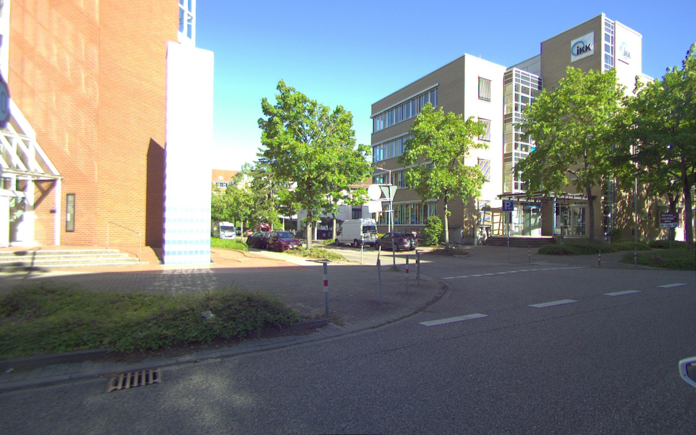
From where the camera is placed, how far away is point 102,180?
53.1 feet

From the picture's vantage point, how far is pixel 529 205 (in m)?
34.2

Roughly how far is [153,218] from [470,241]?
22451 millimetres

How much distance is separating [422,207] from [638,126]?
21.5 metres

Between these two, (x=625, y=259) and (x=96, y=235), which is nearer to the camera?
(x=96, y=235)

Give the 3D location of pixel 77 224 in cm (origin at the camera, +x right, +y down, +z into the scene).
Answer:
(-1232, 19, 1608)

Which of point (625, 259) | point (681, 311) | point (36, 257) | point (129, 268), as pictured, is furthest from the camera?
point (625, 259)

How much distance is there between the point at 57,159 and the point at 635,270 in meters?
24.7

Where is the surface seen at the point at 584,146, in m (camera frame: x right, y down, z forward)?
(15.92, -4.82, 24.30)

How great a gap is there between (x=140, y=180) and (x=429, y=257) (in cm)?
1542

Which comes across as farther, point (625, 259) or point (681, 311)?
point (625, 259)

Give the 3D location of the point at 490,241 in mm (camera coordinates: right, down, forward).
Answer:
(11059, 1654, 28178)

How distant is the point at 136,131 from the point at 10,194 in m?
6.46

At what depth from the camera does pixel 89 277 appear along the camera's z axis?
30.8ft

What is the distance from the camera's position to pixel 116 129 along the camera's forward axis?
16772mm

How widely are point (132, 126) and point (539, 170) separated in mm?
24528

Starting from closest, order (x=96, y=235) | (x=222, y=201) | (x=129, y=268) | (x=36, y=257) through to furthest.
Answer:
1. (x=129, y=268)
2. (x=36, y=257)
3. (x=96, y=235)
4. (x=222, y=201)

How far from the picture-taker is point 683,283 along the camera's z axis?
1018 cm

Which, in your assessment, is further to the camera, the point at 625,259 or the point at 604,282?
the point at 625,259

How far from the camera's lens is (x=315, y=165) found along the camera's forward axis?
20413 mm

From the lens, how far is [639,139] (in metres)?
19.1

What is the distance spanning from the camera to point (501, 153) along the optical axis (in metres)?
35.0

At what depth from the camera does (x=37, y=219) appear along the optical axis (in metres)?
16.6
